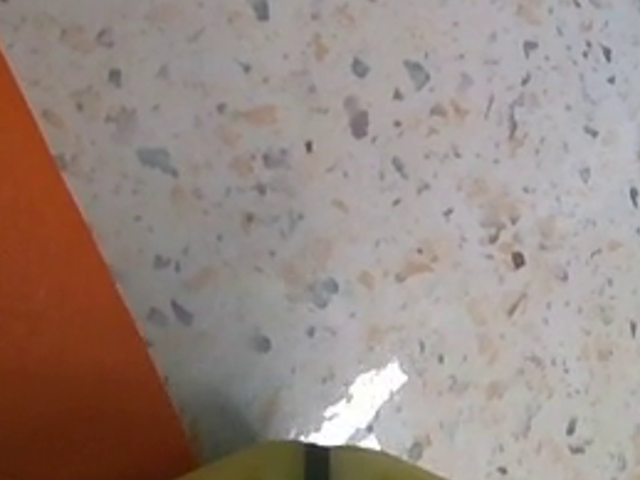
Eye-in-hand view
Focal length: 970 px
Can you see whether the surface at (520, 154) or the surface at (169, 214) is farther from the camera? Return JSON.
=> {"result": "surface at (520, 154)"}
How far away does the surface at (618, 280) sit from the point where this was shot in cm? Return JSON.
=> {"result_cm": 12.5}
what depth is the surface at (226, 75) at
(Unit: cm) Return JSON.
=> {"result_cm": 9.5}
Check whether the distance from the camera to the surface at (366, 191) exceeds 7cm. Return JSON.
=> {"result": true}
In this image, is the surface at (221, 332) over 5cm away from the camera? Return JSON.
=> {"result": true}
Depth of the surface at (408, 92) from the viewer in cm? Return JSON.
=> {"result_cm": 10.7}
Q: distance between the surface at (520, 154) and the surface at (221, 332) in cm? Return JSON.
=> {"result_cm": 4.4}
